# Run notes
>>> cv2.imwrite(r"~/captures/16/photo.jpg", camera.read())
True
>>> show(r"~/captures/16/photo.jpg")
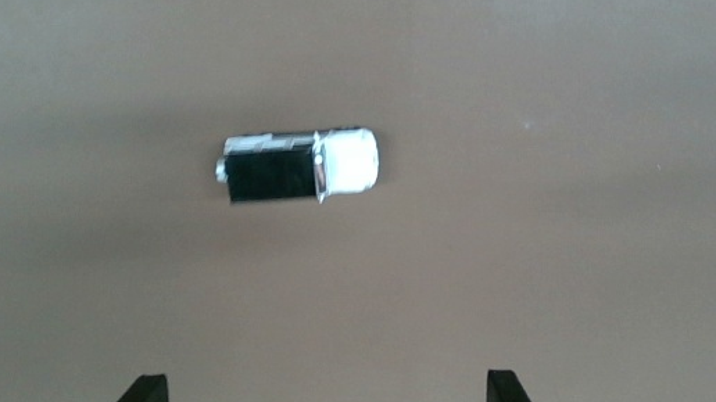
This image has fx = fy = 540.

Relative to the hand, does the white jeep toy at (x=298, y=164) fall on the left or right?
Left.

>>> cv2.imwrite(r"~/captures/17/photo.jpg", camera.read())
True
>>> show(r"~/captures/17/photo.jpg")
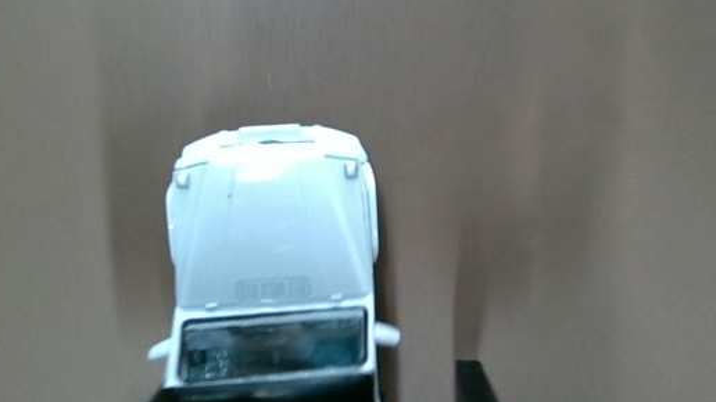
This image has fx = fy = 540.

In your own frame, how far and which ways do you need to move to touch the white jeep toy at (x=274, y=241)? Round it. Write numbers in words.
One centimetre left / five centimetres up / three centimetres back.

